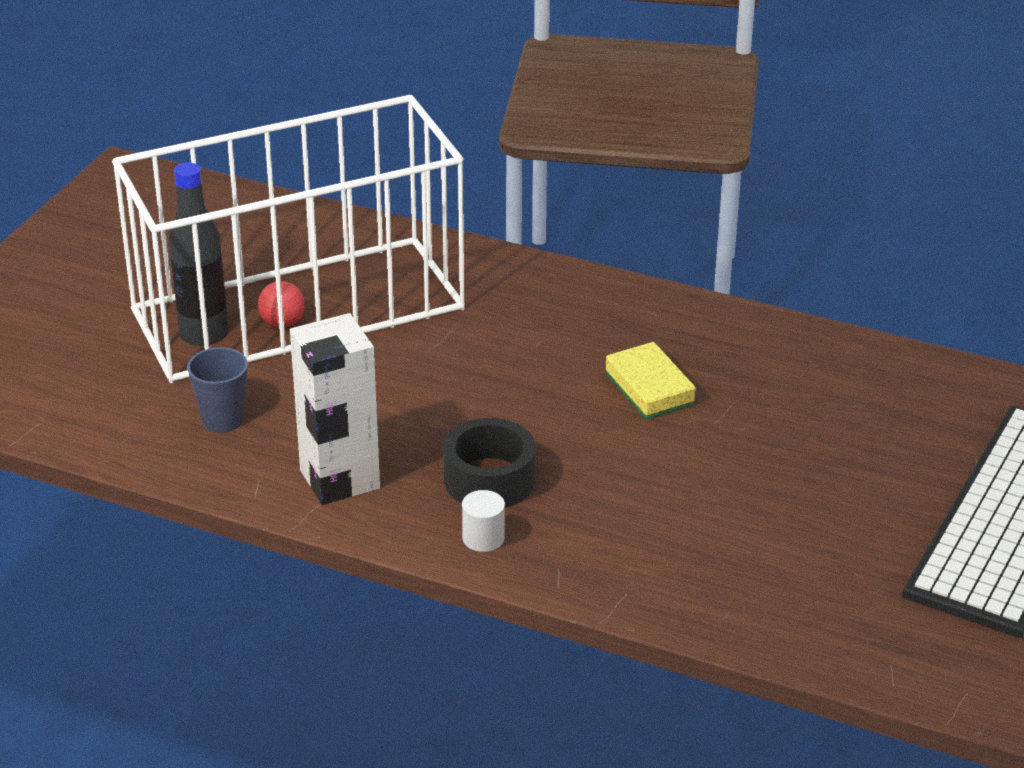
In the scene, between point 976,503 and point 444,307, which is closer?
point 976,503

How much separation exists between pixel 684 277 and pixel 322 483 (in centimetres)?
198.3

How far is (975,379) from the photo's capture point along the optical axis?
8.318ft

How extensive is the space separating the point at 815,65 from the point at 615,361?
8.356 feet

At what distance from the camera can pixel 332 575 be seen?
3517 millimetres

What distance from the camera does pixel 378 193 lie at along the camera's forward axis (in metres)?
2.691

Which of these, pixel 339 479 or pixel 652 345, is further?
pixel 652 345

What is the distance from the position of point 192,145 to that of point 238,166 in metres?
2.016

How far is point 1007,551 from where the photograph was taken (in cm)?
226.7

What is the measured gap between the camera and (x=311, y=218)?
2.474 m

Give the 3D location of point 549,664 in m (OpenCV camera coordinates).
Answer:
(0.059, 0.440, 3.354)

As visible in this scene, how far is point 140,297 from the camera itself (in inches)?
101.12

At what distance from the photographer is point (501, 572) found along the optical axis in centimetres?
226.3

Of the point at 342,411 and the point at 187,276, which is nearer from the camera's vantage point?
the point at 342,411

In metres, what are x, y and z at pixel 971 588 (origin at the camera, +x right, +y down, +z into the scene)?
(0.477, 0.213, 2.220)

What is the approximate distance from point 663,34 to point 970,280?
1153mm

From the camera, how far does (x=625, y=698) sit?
329.6cm
